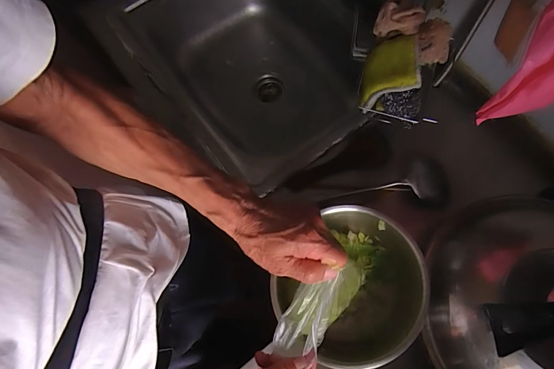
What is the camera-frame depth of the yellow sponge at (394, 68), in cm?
49.0
